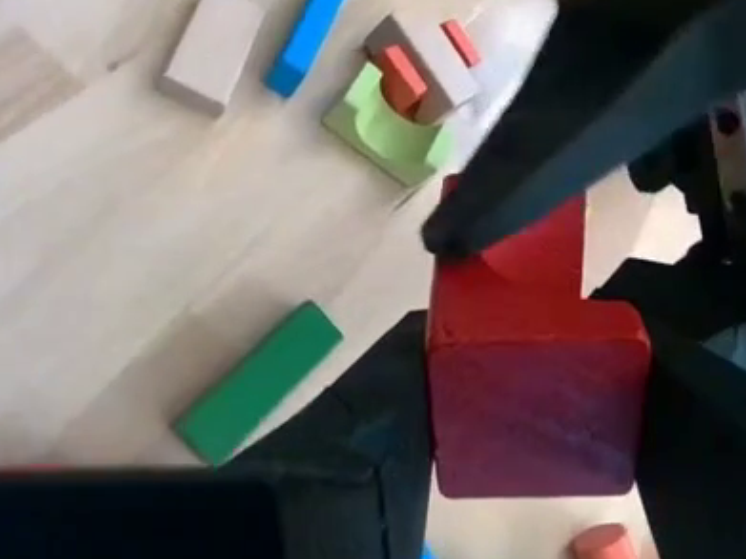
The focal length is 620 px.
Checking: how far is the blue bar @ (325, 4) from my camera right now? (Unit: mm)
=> 316
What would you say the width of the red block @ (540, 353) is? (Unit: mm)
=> 30
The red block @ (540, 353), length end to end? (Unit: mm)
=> 42
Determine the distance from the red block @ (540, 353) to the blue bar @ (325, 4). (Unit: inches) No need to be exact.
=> 11
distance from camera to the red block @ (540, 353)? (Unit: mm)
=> 83
